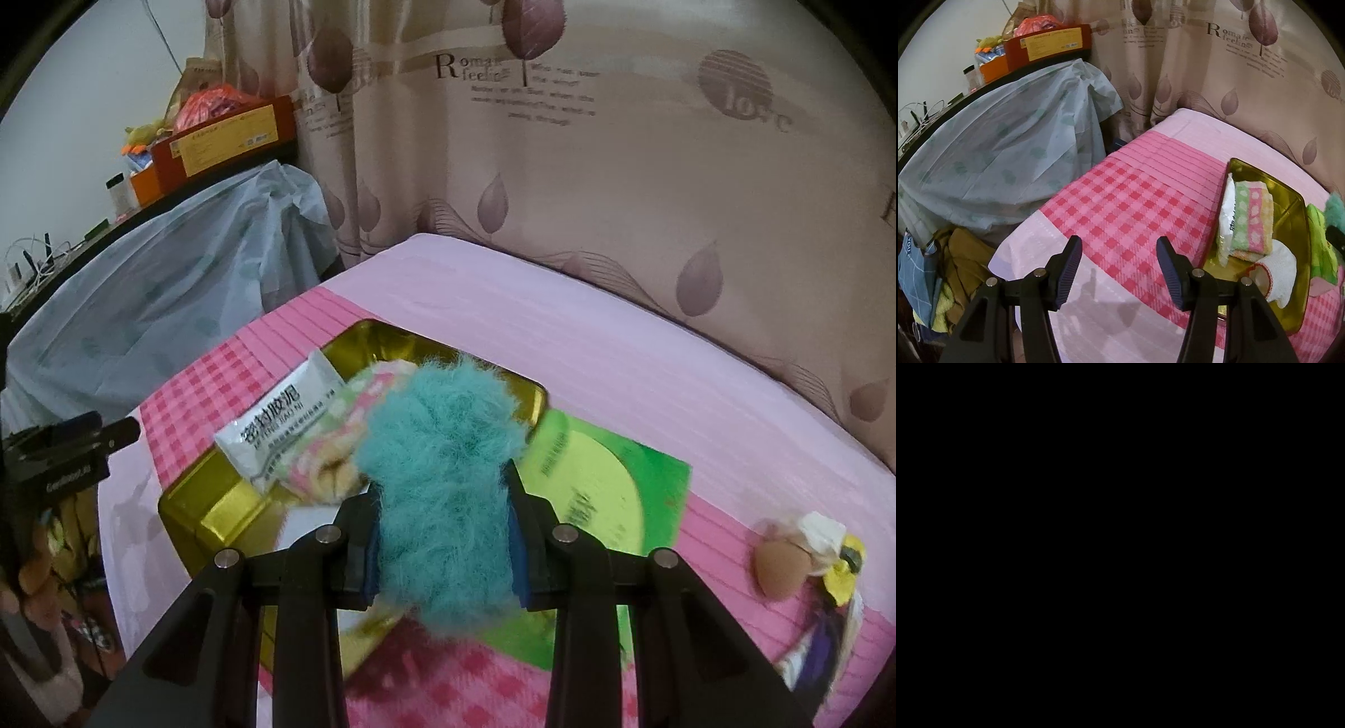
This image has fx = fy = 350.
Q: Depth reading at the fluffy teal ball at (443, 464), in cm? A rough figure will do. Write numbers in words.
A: eleven centimetres
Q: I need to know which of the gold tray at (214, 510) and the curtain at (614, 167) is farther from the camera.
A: the curtain
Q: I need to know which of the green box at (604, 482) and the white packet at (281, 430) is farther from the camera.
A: the white packet
